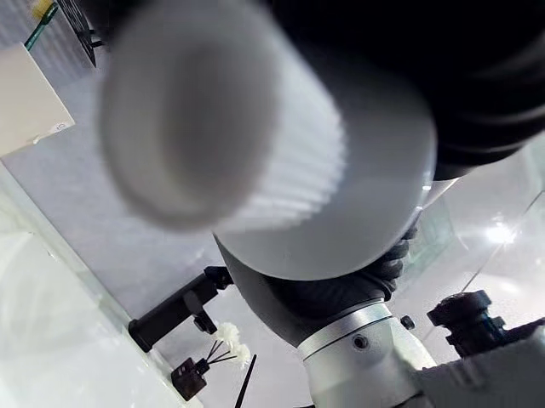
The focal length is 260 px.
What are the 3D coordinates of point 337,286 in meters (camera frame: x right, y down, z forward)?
(0.035, 0.044, 0.154)

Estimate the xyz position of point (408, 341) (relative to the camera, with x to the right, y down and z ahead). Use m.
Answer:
(0.076, 0.075, 0.152)

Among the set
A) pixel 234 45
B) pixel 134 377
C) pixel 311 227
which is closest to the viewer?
pixel 234 45

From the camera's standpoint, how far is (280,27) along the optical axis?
0.161 feet

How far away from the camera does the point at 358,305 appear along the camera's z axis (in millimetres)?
155

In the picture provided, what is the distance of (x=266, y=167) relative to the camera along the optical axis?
5.6 centimetres

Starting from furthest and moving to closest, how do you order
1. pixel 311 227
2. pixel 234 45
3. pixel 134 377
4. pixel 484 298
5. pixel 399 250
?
pixel 134 377 → pixel 484 298 → pixel 399 250 → pixel 311 227 → pixel 234 45

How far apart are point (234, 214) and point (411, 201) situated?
48 millimetres

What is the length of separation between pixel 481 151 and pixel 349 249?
43mm

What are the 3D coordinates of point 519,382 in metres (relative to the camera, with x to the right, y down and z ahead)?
(0.096, 0.068, 0.101)

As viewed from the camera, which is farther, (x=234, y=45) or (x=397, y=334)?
(x=397, y=334)

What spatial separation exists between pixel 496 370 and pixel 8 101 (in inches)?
13.62

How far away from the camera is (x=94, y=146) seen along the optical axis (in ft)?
1.418

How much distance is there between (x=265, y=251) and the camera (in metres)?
0.083

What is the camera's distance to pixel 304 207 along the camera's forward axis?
0.070 meters

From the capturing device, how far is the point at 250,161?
0.054 meters

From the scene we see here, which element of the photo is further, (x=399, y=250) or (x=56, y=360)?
(x=56, y=360)

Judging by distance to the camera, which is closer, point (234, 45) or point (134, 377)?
point (234, 45)

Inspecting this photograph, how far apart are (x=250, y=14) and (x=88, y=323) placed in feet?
1.280

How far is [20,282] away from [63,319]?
2.34 inches

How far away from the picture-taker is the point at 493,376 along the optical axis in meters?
0.109

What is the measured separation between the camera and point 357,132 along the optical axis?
2.40 inches

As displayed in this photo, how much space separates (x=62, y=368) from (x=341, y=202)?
1.261 ft
